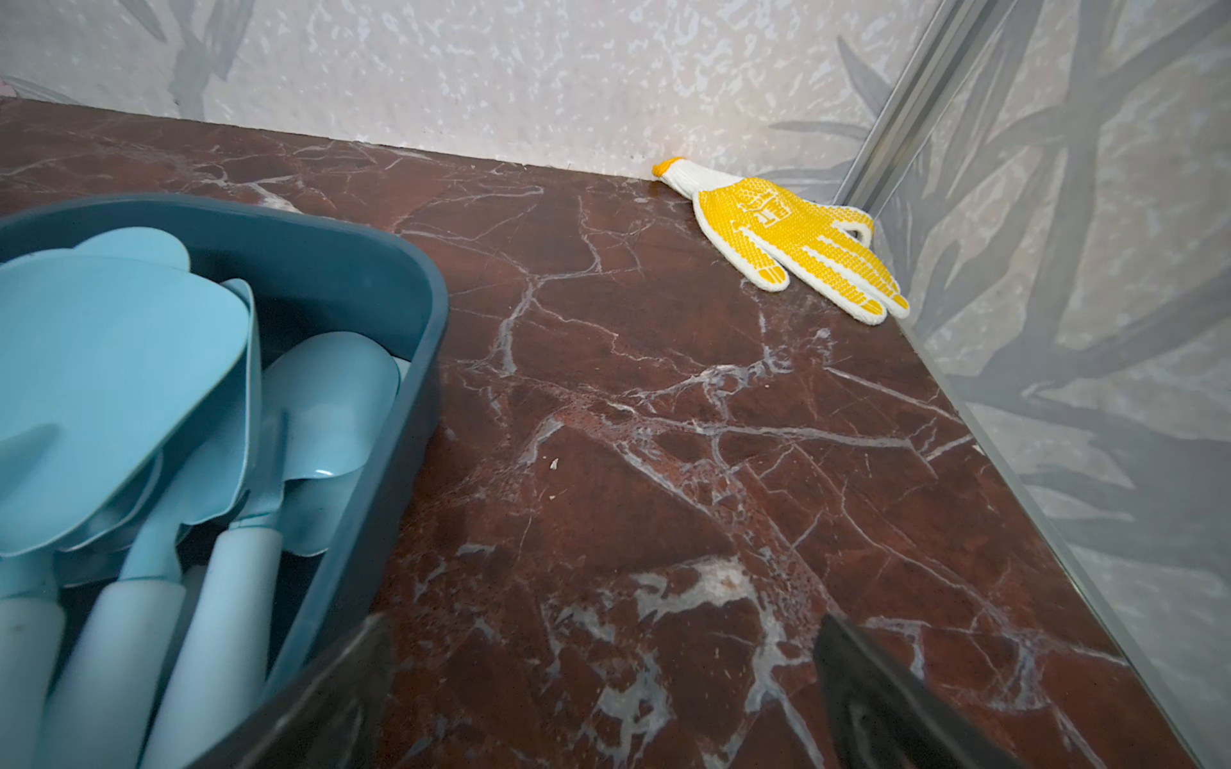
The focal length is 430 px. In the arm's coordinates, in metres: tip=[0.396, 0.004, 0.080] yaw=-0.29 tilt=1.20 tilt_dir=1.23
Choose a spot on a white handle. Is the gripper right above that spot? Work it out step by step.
White handle: at (215, 682)
Going straight down, the gripper lands at: (580, 696)
Error right in the image: about -0.103 m
Error up in the image: about -0.004 m
Image right, in the arm's axes = (cos(yaw), sin(yaw)) = (cos(-0.29), sin(-0.29)) = (0.958, -0.286)
Image up, in the arm's axes = (-sin(yaw), cos(yaw)) = (0.286, 0.958)
Move = error right * image right + error up * image up = -0.103 * (0.958, -0.286) + (-0.004) * (0.286, 0.958) = (-0.100, 0.026) m
New position = tip + move = (0.396, 0.004) + (-0.100, 0.026) = (0.296, 0.030) m
Length of the move = sqrt((-0.100)^2 + 0.026^2) = 0.103 m
Lined up (within 0.02 m)? 0.103 >= 0.02, so no
